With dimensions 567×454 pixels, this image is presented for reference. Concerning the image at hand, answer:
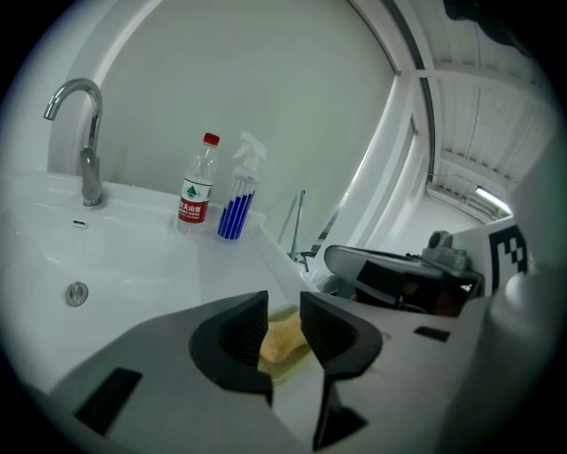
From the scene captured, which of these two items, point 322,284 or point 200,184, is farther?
point 322,284

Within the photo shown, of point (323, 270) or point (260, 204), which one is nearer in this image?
point (260, 204)

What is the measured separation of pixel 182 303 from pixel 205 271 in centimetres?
7.1

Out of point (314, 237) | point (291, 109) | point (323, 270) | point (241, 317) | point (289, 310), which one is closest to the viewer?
point (241, 317)

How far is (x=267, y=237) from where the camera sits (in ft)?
1.265

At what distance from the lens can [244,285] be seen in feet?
0.713

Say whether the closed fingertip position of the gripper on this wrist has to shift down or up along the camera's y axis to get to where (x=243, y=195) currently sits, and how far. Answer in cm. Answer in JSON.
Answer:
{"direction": "up", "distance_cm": 12.1}

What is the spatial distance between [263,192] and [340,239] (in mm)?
760

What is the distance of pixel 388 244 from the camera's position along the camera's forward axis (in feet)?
5.903

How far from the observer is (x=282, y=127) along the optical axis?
51.9cm

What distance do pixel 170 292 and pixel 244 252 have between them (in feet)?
0.572

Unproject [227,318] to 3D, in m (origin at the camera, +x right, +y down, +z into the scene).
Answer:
(-0.028, 0.045, 0.056)

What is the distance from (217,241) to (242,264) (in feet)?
0.288

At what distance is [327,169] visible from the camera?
0.784 meters

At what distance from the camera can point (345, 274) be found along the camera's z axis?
109mm

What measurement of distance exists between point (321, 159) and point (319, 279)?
0.816 metres

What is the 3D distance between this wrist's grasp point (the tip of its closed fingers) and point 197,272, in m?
0.182

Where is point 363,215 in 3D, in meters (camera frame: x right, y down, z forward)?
(0.617, -0.099, 0.940)

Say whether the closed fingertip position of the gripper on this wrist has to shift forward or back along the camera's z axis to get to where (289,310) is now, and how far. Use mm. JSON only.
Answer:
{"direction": "forward", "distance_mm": 87}

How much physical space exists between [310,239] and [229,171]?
802 mm

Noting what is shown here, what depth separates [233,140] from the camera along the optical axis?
45.3cm

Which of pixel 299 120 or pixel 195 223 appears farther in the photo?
pixel 299 120

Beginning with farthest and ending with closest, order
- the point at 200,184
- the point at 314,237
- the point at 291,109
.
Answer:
1. the point at 314,237
2. the point at 291,109
3. the point at 200,184

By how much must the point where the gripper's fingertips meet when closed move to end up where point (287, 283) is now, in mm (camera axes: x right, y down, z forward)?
(0, 59, 148)

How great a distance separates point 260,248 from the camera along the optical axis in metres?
0.343

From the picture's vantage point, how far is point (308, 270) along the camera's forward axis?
0.840 meters

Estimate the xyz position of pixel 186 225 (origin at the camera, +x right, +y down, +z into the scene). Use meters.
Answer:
(-0.213, -0.005, 0.256)
